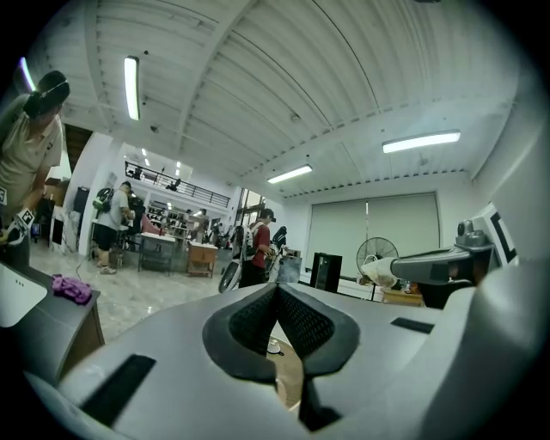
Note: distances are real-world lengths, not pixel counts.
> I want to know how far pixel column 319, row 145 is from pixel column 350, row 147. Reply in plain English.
Looks like 0.58 m.
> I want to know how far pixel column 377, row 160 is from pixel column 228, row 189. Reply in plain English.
Looks like 4.78 m.
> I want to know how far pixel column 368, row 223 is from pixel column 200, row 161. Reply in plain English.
Looks like 4.55 m.
